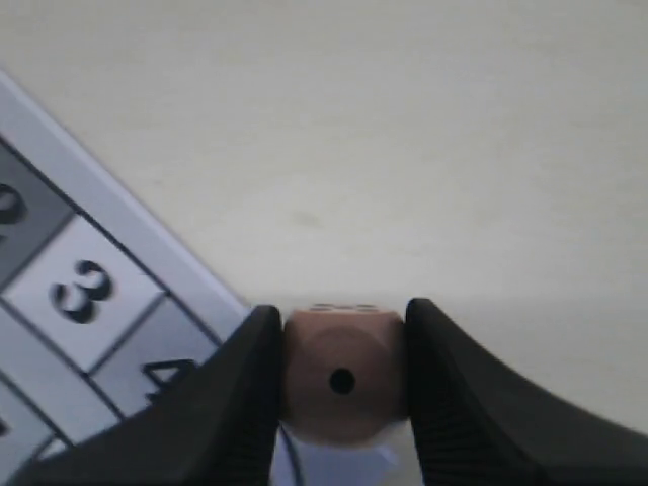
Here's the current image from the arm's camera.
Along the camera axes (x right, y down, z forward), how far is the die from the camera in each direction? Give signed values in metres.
0.004, 0.035, 0.103
